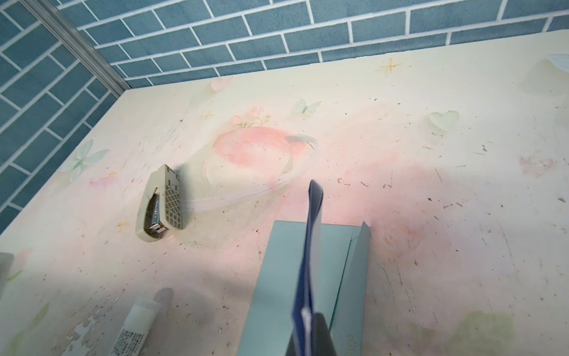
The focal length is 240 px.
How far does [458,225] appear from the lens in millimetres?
217

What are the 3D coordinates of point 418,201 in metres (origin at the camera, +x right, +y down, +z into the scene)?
(0.142, 0.023, 0.243)

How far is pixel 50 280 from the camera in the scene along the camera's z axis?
0.374 metres

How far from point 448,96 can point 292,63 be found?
1.004ft

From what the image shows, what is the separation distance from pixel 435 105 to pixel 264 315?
0.314 metres

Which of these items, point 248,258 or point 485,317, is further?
point 248,258

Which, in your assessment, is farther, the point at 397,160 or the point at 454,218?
the point at 397,160

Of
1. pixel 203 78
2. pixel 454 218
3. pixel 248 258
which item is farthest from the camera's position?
pixel 203 78

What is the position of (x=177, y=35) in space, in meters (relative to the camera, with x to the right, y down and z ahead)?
(-0.220, -0.278, 0.544)

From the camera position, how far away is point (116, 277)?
1.088ft

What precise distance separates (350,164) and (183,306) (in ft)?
0.804

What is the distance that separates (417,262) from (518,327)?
7.8cm

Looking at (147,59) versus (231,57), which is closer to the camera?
(231,57)

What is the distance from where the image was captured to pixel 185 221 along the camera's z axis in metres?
0.343

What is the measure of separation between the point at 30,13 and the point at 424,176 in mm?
816

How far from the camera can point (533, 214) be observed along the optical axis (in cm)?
19.9

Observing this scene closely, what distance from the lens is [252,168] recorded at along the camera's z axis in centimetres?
35.7

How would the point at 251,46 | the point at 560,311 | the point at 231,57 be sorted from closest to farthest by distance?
the point at 560,311
the point at 251,46
the point at 231,57

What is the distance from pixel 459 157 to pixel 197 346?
13.00 inches

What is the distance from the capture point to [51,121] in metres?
0.602

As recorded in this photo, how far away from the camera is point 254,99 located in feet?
1.502

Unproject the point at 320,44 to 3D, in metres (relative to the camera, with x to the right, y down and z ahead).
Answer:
(0.070, -0.232, 0.456)

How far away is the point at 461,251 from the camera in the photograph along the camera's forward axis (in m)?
0.204
